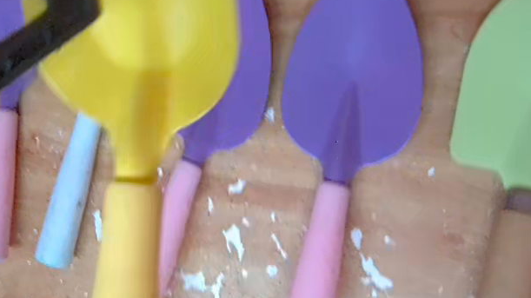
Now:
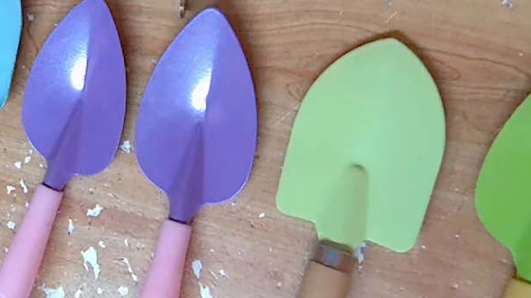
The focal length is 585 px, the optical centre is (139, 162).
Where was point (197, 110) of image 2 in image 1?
[350, 62]
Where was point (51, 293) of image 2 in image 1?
[190, 279]
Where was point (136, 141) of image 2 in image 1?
[282, 106]
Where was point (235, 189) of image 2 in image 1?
[399, 146]
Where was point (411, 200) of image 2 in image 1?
out of view
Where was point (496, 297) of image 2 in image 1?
out of view
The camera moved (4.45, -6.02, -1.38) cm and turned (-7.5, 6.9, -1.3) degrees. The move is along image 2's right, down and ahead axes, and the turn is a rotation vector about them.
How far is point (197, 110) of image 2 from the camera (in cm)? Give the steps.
Same point in image 1: (350, 62)
Lens distortion: small, but non-square pixels can throw off triangulation
Depth by eye ≈ 33.1 cm
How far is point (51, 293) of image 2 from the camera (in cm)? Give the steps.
Same point in image 1: (190, 279)
Lens distortion: small, but non-square pixels can throw off triangulation
Depth by eye ≈ 38.7 cm
